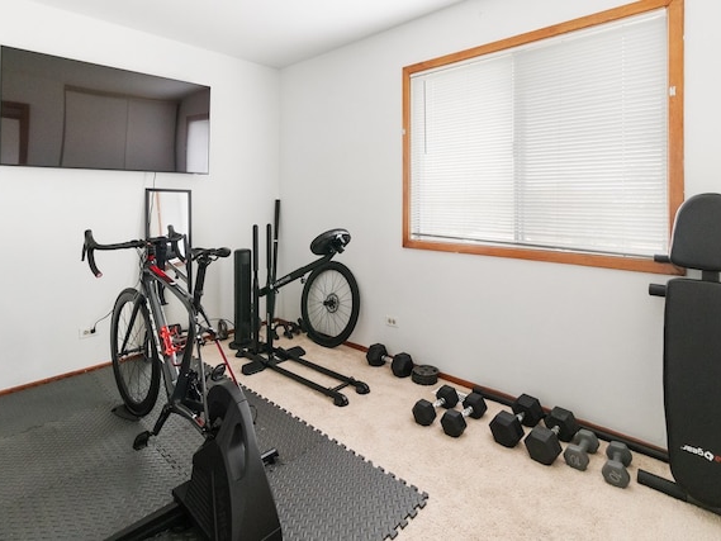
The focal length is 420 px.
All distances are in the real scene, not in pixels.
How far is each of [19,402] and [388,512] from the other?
2732mm

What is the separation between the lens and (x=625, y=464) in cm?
216

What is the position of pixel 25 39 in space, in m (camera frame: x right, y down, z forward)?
(-2.36, -1.63, 3.01)

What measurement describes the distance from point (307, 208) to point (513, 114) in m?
2.28

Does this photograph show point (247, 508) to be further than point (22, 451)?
No

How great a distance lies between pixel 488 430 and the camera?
254 cm

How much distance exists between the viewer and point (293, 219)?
457 cm

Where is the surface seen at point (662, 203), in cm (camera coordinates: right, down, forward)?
(164, -36, 224)

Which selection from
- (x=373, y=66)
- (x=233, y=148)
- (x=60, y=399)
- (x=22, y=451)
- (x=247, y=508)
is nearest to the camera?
(x=247, y=508)

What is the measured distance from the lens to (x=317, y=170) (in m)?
4.24

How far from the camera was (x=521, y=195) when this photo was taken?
2814 millimetres

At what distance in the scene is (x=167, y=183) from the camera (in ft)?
12.6

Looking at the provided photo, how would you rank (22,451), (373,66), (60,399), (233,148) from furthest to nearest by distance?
(233,148), (373,66), (60,399), (22,451)

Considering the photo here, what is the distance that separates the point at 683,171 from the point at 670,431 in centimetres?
129

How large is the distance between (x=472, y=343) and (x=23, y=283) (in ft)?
10.9

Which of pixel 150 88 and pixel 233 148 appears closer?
pixel 150 88

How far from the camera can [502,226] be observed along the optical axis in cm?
293

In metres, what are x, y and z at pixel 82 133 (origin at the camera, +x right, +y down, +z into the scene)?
(-2.09, -1.03, 3.20)

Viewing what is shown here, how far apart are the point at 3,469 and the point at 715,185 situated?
3897mm

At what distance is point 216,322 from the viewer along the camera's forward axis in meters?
4.35

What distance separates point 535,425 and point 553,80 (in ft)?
7.05

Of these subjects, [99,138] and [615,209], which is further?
[99,138]

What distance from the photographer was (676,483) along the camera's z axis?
1.95 m
